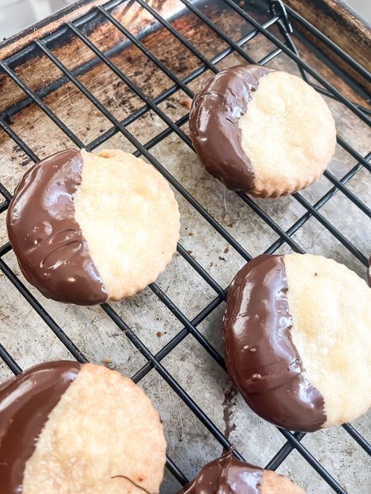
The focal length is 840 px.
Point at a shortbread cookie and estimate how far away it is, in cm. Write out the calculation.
Pixel: (93, 226)
Edge pixels: (9, 232), (178, 220)
Span in the image = sqrt((178 - 9)**2 + (232 - 220)**2) = 169 px
Actual span ~ 6.0 cm
Depth = focal length * actual span / span in the image = 840 * 6.0 / 169 = 29.8 cm
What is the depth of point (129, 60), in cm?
37.5
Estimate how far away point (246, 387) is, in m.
0.29
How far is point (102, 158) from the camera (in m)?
0.31
